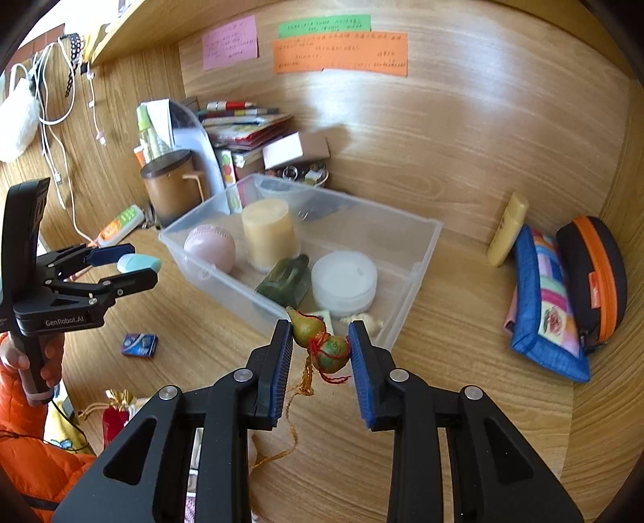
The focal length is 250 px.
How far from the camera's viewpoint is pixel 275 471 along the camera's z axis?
0.14 meters

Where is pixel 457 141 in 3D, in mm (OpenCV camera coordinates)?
(178, -161, 252)

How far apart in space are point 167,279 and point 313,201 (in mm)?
217

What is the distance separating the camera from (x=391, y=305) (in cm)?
24.8

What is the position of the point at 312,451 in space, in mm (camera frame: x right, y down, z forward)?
(-5, 141, 154)

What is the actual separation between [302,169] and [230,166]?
0.11 meters

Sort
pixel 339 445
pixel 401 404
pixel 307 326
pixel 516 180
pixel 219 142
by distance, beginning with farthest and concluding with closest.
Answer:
pixel 219 142, pixel 516 180, pixel 339 445, pixel 307 326, pixel 401 404

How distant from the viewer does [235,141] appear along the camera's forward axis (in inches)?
11.71

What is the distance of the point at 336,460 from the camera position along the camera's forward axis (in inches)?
5.81

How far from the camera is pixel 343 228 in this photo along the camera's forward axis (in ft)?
0.96

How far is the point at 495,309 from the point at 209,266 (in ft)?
0.99

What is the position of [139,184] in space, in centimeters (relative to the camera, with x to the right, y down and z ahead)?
(-37.8, -17.6, 40.5)

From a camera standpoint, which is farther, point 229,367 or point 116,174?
point 116,174

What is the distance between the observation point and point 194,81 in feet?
1.21

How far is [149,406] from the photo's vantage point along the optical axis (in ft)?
0.18

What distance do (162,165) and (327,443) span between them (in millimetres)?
399

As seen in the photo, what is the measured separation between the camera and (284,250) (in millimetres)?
273

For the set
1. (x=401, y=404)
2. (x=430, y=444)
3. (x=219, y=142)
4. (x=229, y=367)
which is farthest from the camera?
(x=219, y=142)

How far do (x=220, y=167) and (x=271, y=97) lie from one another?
0.15 m

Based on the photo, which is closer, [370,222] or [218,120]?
[370,222]

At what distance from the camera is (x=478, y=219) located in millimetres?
299

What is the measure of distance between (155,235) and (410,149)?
427 millimetres

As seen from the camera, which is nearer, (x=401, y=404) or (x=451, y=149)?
(x=401, y=404)
